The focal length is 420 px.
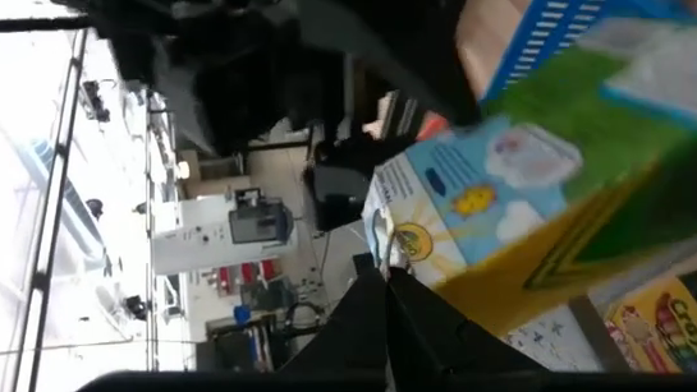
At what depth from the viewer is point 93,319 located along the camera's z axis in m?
3.64

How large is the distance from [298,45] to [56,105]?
4630 millimetres

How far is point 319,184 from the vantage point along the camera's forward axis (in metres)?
0.22

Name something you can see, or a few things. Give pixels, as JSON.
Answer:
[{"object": "blue mesh basket", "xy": [574, 30]}]

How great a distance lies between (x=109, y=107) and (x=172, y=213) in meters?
1.33

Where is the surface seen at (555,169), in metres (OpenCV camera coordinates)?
(0.051, -0.007, 0.103)

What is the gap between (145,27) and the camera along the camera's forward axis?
210mm

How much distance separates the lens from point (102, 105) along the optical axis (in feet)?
14.51

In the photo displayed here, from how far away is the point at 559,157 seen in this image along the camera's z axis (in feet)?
0.34

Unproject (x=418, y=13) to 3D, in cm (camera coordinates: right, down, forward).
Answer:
(2.6, -6.8, 15.5)

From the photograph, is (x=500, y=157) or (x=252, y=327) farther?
(x=252, y=327)

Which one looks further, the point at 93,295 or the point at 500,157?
the point at 93,295

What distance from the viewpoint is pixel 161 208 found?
480.6 centimetres

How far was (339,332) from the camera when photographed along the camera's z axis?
0.07 metres

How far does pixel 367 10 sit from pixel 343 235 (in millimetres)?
4304

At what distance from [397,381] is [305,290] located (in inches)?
201.85

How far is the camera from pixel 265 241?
5.25m

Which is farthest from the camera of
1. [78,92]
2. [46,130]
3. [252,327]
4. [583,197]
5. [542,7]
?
[78,92]
